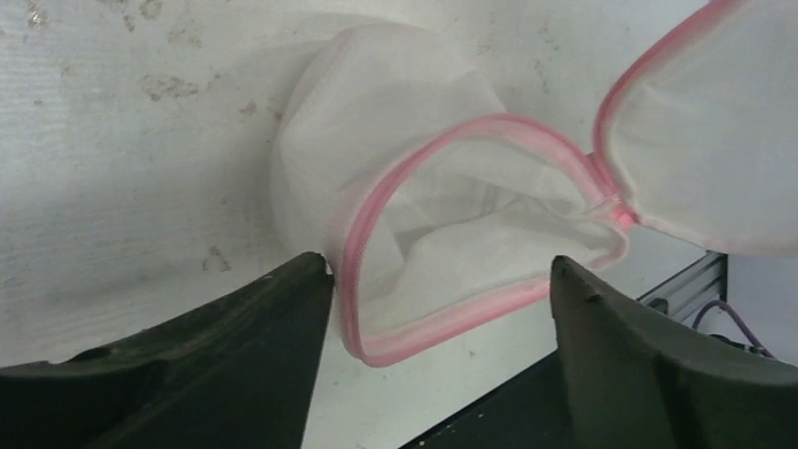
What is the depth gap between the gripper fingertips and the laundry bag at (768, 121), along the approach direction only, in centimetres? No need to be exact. About 8 cm, forward only.
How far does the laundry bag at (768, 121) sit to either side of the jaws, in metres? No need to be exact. About 0.14 m to the right.
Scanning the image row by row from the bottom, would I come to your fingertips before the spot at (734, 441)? No.
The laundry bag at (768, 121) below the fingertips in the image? No.
